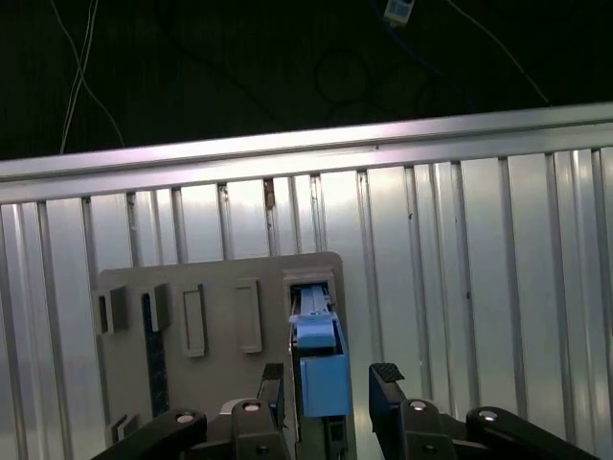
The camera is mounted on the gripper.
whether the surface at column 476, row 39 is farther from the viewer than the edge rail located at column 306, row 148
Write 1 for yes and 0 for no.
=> 1
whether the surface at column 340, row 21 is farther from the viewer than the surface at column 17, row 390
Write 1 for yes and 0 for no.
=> 1
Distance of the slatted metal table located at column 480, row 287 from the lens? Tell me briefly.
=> 32.4cm.
